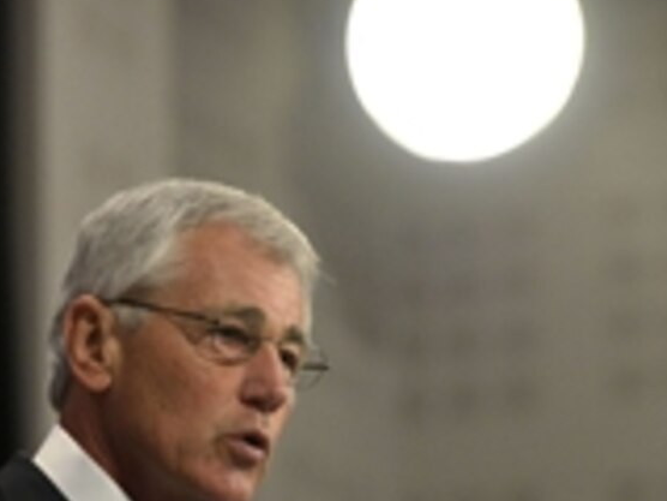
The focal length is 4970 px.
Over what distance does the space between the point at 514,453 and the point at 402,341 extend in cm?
56

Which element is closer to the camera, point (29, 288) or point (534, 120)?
point (29, 288)

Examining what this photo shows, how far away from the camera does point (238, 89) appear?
43.5 ft

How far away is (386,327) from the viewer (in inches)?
588

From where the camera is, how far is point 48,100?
10.1 meters

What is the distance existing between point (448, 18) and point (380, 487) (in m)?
3.10

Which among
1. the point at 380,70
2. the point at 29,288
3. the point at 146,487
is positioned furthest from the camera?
the point at 380,70

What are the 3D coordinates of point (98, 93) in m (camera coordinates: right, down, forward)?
(-0.51, -0.34, 10.75)

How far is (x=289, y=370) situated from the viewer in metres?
5.30

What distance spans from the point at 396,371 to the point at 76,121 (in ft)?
15.0

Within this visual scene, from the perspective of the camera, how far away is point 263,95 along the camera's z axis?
13599mm

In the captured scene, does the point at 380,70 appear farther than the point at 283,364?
Yes

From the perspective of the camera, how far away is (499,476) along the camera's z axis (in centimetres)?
1462

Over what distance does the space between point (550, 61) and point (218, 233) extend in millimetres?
6777

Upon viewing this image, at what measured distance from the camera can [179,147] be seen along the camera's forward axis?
40.7 ft

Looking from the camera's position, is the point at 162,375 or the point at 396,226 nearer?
the point at 162,375

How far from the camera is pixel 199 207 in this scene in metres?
5.28

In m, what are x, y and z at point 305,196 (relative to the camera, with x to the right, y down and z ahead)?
(-0.08, -0.15, 13.95)

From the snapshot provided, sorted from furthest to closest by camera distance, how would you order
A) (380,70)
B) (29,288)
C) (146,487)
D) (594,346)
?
1. (594,346)
2. (380,70)
3. (29,288)
4. (146,487)

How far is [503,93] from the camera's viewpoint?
1214 cm

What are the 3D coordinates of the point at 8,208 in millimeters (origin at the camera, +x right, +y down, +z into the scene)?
(-597, -77, 9144)

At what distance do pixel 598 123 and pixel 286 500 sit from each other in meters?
2.02

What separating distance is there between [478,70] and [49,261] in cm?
219
